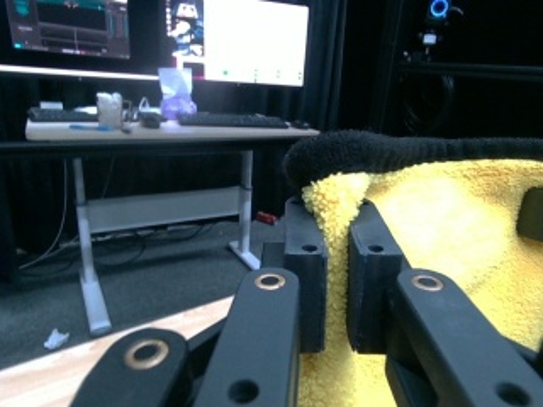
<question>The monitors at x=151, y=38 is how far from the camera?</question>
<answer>About 149 cm.</answer>
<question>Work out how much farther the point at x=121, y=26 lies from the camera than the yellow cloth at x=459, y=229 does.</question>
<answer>About 127 cm.</answer>
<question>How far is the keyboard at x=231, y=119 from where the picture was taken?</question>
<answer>About 149 cm.</answer>
